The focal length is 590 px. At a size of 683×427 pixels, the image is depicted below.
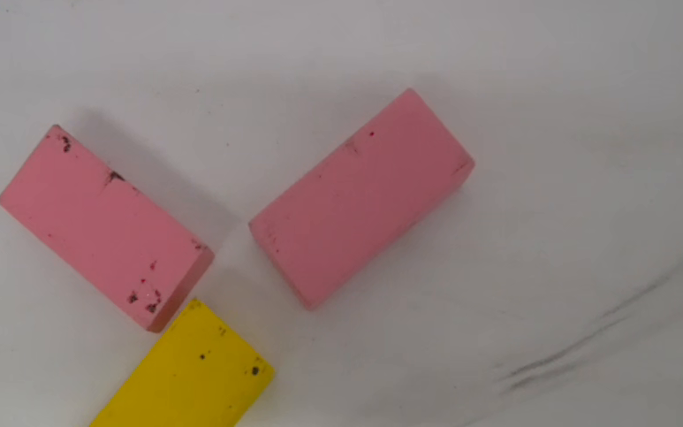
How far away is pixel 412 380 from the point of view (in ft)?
0.57

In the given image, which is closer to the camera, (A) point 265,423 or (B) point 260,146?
(A) point 265,423

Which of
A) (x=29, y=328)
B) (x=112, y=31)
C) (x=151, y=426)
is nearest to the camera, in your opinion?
(x=151, y=426)

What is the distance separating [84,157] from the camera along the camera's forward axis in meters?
0.17

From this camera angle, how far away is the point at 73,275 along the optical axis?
7.02 inches

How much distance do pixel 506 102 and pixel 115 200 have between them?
12.4 cm

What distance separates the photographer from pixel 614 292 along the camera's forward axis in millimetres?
185

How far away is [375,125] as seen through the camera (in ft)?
0.59

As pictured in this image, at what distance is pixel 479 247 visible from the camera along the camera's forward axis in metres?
0.19

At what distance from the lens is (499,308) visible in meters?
0.18

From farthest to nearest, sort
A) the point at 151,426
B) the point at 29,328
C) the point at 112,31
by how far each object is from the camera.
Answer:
the point at 112,31 > the point at 29,328 > the point at 151,426

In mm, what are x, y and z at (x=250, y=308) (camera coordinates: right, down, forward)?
(-29, 27, 179)

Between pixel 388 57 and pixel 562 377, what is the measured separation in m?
0.11

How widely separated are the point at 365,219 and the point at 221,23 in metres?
0.08

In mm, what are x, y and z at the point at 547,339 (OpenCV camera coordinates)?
(59, 35, 180)

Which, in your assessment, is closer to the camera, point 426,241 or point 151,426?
point 151,426

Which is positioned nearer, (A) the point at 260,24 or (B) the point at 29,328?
(B) the point at 29,328

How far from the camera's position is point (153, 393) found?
15.5cm

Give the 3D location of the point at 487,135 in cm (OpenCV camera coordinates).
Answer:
(4.3, -2.1, 19.7)

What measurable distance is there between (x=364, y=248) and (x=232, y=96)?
2.63 inches

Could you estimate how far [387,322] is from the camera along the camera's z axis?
0.588 feet

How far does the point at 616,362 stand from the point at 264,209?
0.366 feet

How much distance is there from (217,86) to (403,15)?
64mm
